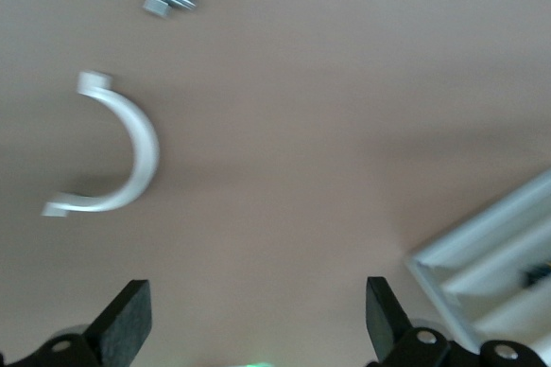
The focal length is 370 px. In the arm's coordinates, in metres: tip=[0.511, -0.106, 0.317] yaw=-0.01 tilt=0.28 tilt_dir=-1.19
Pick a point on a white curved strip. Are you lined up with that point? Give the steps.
White curved strip: at (94, 84)
Where the gripper would land: (246, 110)
Offset right in the picture ≈ -0.177 m
Offset up in the picture ≈ 0.043 m
Picture right, in the arm's axes = (cos(yaw), sin(yaw)) = (cos(-0.01), sin(-0.01)) = (1.000, -0.010)
Picture up, in the arm's axes = (-sin(yaw), cos(yaw)) = (0.010, 1.000)
Move = offset right · picture right + offset up · picture up = -0.177 · (1.000, -0.010) + 0.043 · (0.010, 1.000) = (-0.177, 0.045) m
Goal = tip + move = (0.511, -0.106) + (-0.177, 0.045) = (0.334, -0.061) m
Distance to move = √((-0.177)² + 0.045²) = 0.183 m
Lined up (within 0.02 m)? 0.183 ≥ 0.02, so no
